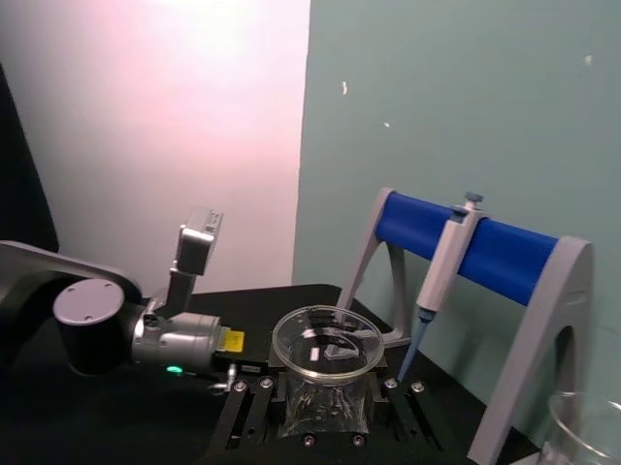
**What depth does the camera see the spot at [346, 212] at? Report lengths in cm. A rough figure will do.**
86 centimeters

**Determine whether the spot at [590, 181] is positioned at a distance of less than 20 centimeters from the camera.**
Nope

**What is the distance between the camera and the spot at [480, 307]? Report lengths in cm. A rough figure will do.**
54 centimeters

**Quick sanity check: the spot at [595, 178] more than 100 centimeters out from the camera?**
Nope

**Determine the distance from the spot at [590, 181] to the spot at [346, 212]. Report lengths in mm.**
506 millimeters

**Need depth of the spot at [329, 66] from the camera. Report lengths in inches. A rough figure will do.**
36 inches

